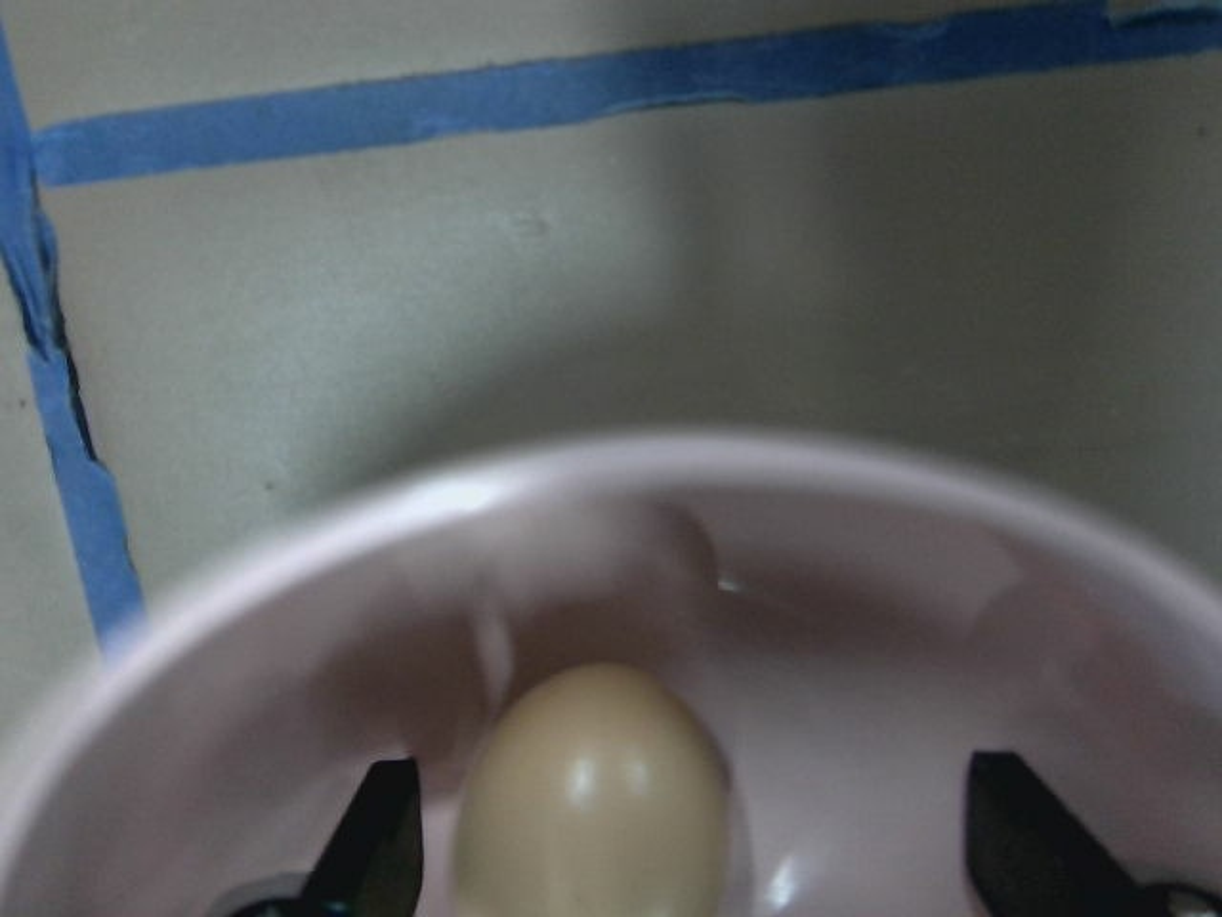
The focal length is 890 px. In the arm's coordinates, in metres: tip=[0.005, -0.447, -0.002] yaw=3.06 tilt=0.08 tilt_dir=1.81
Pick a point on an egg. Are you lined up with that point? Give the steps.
Egg: at (592, 791)
Spot straight below the gripper: (684, 779)
Offset right in the picture ≈ -0.016 m
Offset up in the picture ≈ 0.015 m
Picture right, in the arm's axes = (cos(yaw), sin(yaw)) = (cos(3.06), sin(3.06)) = (-0.997, 0.082)
Picture up, in the arm's axes = (-sin(yaw), cos(yaw)) = (-0.082, -0.997)
Move = offset right · picture right + offset up · picture up = -0.016 · (-0.997, 0.082) + 0.015 · (-0.082, -0.997) = (0.015, -0.016) m
Goal = tip + move = (0.005, -0.447) + (0.015, -0.016) = (0.020, -0.463) m
Length of the move = √(0.015² + (-0.016)²) = 0.022 m
Lined up (within 0.02 m)? 0.022 ≥ 0.02, so no
